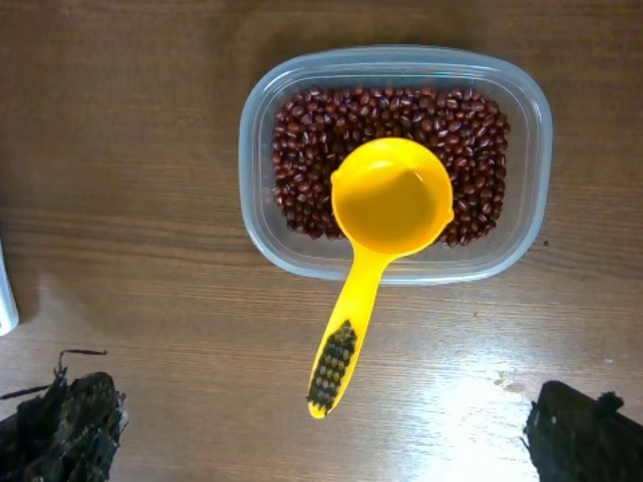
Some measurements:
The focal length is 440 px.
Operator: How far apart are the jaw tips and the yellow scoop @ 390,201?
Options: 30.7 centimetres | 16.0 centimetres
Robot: 16.0 centimetres
